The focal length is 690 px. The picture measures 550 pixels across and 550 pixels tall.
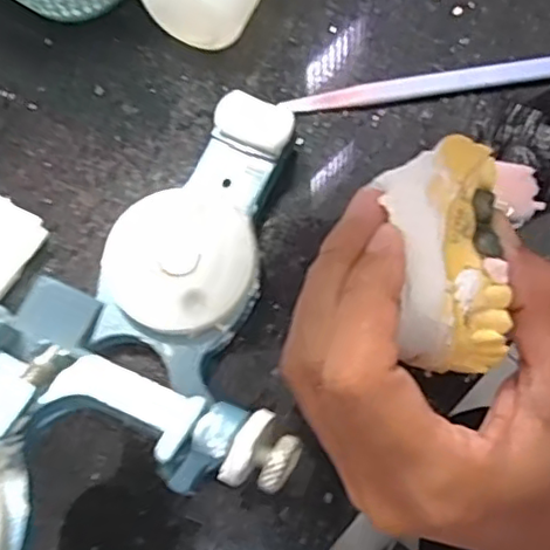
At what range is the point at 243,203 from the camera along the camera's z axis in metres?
0.28

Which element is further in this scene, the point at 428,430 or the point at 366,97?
the point at 366,97

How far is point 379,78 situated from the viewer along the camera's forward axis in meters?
0.31

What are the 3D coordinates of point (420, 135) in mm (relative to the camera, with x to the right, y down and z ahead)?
(62, -58, 300)

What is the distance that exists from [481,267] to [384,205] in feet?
0.10

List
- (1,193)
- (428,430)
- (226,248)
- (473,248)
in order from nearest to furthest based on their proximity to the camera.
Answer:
(428,430)
(473,248)
(226,248)
(1,193)

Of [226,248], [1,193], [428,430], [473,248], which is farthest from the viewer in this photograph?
[1,193]

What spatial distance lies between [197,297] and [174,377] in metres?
0.03

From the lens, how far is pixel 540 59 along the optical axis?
0.998ft

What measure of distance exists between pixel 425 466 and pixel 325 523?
0.281ft

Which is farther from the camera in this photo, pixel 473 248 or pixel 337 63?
pixel 337 63

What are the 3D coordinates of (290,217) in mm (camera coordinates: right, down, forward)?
(7, -23, 288)

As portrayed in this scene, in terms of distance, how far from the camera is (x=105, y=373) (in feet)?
0.56

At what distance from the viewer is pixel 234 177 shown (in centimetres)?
28.0

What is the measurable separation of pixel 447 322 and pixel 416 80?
151mm

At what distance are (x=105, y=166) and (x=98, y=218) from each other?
24 millimetres

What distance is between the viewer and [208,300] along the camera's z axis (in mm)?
258

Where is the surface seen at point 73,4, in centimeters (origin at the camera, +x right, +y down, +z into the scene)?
(-8.5, -11.3, 31.1)

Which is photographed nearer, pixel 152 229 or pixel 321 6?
pixel 152 229

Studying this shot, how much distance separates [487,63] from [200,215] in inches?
5.61

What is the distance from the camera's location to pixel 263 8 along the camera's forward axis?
324 millimetres

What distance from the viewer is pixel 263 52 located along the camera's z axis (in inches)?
12.54

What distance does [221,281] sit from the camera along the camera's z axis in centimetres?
26.0
